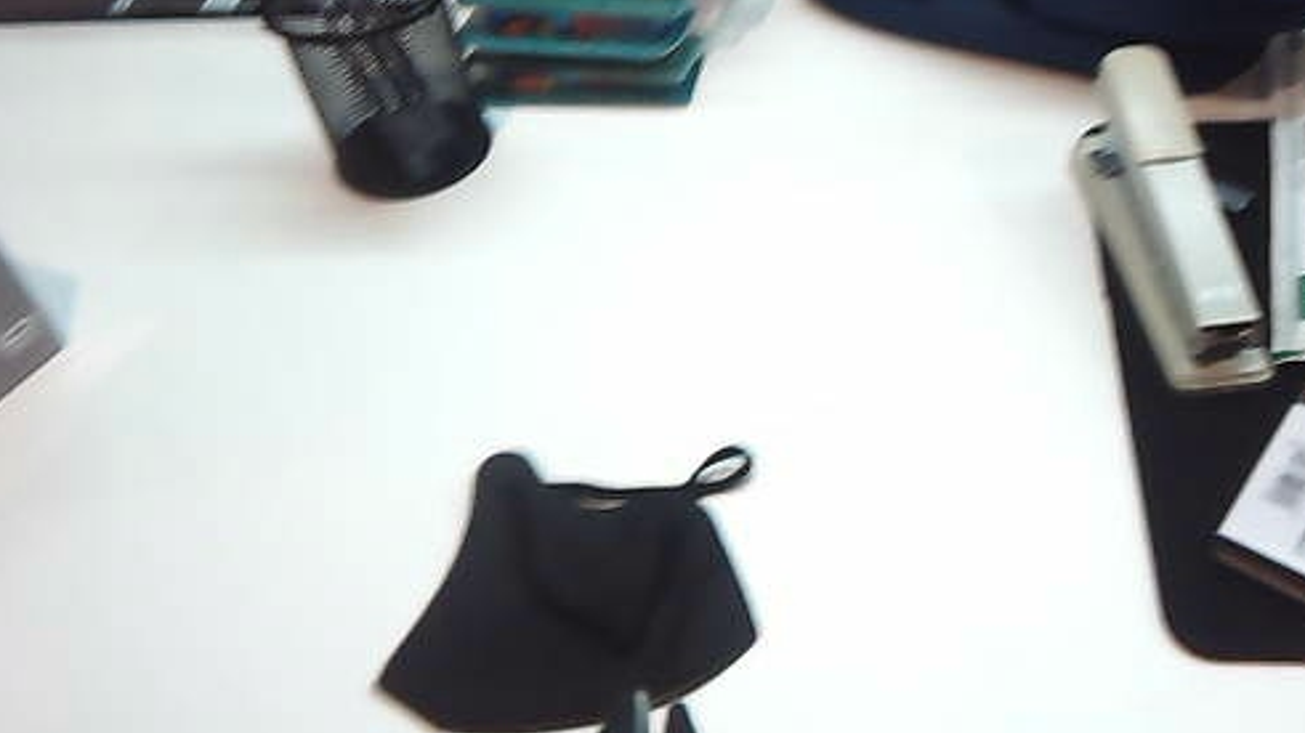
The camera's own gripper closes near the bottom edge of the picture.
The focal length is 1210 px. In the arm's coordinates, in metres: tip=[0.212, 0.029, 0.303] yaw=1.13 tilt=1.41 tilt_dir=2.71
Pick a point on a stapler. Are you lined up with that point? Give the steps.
Stapler: pixel (1141, 173)
Where the gripper would land if it went straight down: below the image
Gap right in the image ≈ 0.133 m
Gap up in the image ≈ 0.353 m
Image right, in the arm's axes = (cos(yaw), sin(yaw)) = (cos(1.13), sin(1.13)) = (0.427, 0.904)
Image up, in the arm's axes = (-sin(yaw), cos(yaw)) = (-0.904, 0.427)
Move = gap right × image right + gap up × image up = 0.133 × (0.427, 0.904) + 0.353 × (-0.904, 0.427) = (-0.262, 0.271) m
New position = tip + move = (0.212, 0.029) + (-0.262, 0.271) = (-0.050, 0.300) m
Distance to move = √((-0.262)² + 0.271²) = 0.377 m
Lined up (within 0.02 m)? 0.377 ≥ 0.02, so no
